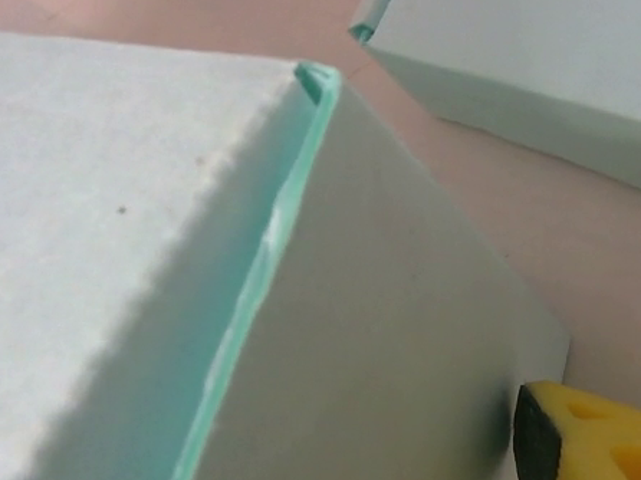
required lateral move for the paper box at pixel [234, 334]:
left
